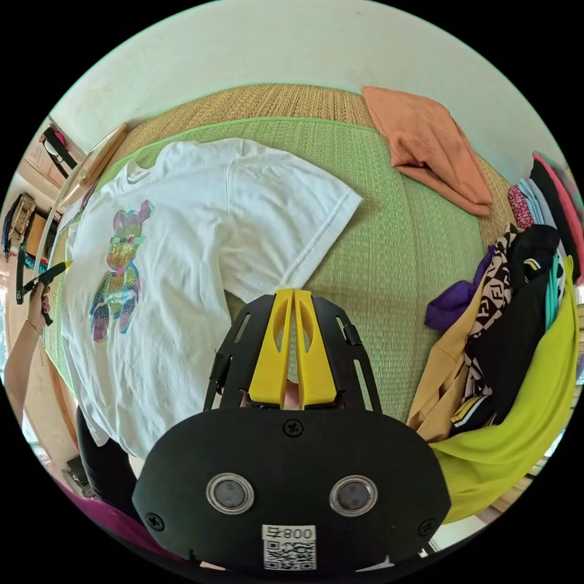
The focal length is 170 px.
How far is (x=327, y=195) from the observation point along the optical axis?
20.1 cm

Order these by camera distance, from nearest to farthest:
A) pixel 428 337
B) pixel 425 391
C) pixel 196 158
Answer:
pixel 425 391 < pixel 428 337 < pixel 196 158

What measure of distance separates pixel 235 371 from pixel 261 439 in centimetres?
3.1

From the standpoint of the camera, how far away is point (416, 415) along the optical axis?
14.9 cm

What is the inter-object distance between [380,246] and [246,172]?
0.22 metres

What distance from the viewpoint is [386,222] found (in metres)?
0.20

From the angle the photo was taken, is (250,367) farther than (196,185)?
No

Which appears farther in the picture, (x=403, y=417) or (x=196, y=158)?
(x=196, y=158)

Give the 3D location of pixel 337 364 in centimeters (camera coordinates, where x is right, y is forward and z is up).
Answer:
(1.9, 7.0, -3.0)

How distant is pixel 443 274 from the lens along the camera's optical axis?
0.616 ft

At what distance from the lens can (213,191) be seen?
204 mm

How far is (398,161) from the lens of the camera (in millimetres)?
179

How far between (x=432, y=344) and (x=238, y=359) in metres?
0.24

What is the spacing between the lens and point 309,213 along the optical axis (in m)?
0.20

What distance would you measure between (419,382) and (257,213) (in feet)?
1.00

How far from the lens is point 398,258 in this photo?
0.621 ft

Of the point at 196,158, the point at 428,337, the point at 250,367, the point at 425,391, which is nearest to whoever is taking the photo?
the point at 250,367

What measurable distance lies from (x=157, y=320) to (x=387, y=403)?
1.014ft

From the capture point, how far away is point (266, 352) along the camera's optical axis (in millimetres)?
74

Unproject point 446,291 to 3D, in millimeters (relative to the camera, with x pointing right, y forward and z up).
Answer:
(215, 183, 6)

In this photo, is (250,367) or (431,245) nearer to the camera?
(250,367)

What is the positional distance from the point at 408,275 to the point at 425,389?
14.5 cm

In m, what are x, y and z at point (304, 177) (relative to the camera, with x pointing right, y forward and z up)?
(0.014, 0.205, 0.165)
